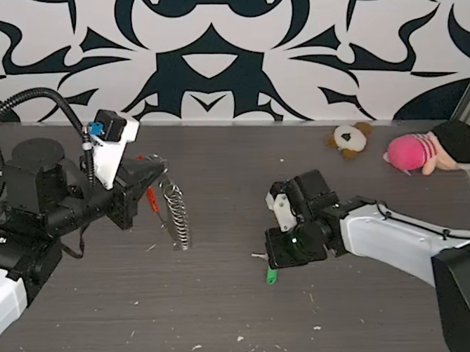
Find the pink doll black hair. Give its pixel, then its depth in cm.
(452, 144), 112.0 cm
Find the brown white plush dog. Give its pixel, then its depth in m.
(349, 141), 1.183 m
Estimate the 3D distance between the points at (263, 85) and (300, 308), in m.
0.522
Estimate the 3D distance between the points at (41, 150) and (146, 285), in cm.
45.4
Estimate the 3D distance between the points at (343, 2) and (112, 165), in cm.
65.9
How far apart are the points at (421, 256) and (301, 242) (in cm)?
26.9
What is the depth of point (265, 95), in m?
1.233
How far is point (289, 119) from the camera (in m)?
1.283
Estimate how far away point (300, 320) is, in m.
0.936
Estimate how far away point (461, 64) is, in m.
1.166
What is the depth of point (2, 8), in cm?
105.2
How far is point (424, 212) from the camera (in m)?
1.123
